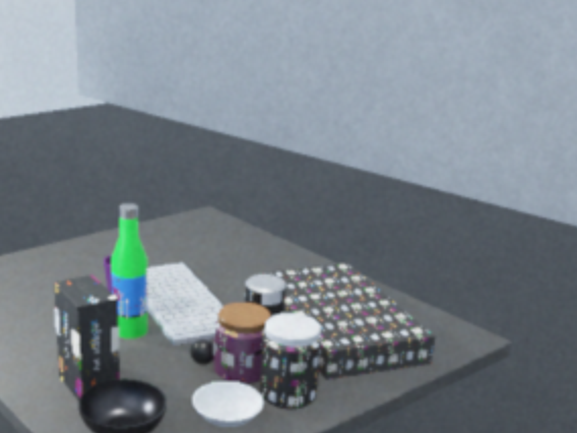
distance the bottle at (131,277) to the point at (565,411): 169 centimetres
the bottle at (131,277) camera range: 134 centimetres
distance camera to the bowl at (122,409): 116 centimetres
the keyboard at (181,303) z-depth: 148 centimetres
estimated 3D distance, the bowl at (122,409) to the keyboard at (181,303): 35 centimetres
